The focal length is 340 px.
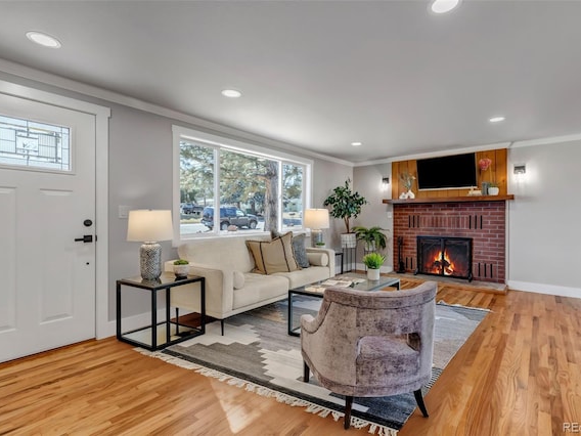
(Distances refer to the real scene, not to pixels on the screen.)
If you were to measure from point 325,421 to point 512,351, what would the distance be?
6.33 feet

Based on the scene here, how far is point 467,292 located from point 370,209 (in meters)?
2.41

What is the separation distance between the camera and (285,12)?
6.28ft

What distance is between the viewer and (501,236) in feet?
17.2

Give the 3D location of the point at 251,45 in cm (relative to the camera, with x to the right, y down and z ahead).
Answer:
(-26, -116, 229)

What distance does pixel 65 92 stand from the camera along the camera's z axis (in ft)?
9.87

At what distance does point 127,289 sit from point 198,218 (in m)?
1.19

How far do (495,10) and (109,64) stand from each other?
8.65 ft

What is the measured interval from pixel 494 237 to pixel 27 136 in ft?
19.7

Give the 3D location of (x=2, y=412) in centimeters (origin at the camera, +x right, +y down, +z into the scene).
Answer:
(-167, 113, 203)

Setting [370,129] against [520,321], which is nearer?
[520,321]

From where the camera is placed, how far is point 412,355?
1813 mm

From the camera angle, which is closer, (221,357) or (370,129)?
(221,357)

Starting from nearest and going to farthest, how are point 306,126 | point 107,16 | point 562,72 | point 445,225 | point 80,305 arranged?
point 107,16 < point 562,72 < point 80,305 < point 306,126 < point 445,225

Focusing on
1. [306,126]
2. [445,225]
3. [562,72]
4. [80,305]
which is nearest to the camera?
[562,72]

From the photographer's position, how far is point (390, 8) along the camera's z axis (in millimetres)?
1846

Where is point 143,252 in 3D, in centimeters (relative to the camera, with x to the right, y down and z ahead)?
(-130, 31, 308)

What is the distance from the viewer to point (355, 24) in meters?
2.01

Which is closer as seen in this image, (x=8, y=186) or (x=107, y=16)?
(x=107, y=16)

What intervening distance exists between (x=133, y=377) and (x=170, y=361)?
299 millimetres

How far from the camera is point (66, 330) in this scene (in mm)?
3035

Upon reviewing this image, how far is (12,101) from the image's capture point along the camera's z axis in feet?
8.97

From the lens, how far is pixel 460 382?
2324 mm
